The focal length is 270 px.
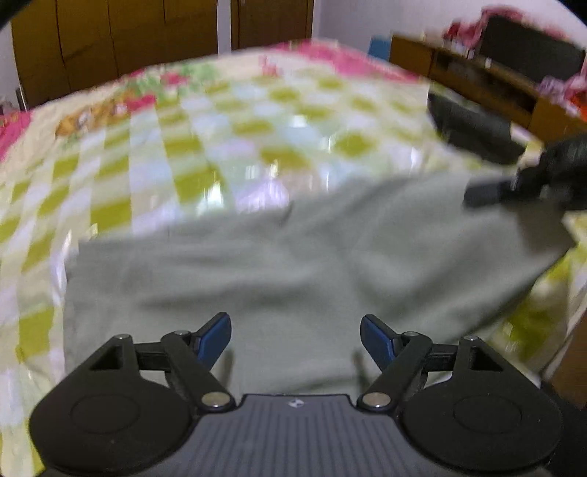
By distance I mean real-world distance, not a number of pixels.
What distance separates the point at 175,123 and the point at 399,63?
5.004 feet

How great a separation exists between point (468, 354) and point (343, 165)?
298mm

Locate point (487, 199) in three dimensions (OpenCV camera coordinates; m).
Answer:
(0.124, -0.035, 0.142)

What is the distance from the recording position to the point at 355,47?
2.064m

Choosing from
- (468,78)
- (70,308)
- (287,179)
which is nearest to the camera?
(70,308)

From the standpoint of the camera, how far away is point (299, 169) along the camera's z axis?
1.047 feet

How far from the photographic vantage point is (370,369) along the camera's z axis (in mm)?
157

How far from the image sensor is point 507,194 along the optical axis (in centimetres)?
13.0

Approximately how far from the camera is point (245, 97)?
474mm

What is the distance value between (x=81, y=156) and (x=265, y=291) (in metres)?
0.449

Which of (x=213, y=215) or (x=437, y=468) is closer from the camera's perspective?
(x=437, y=468)

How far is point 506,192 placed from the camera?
0.423ft

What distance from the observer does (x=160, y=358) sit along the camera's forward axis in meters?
0.086

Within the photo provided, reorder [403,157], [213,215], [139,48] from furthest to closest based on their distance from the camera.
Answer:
[139,48] → [403,157] → [213,215]

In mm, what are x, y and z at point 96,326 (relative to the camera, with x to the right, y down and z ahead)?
(-146, 53, 158)

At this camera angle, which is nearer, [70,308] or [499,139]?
[70,308]

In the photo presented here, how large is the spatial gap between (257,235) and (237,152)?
16.1cm

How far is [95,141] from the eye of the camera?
1.276 ft

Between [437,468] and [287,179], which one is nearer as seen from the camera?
[437,468]

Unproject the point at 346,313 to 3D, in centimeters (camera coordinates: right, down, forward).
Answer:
(3.5, 4.0, 17.9)

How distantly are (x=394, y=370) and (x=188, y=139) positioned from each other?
1.320ft

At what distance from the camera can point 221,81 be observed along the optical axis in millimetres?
534

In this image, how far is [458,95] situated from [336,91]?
1041 millimetres
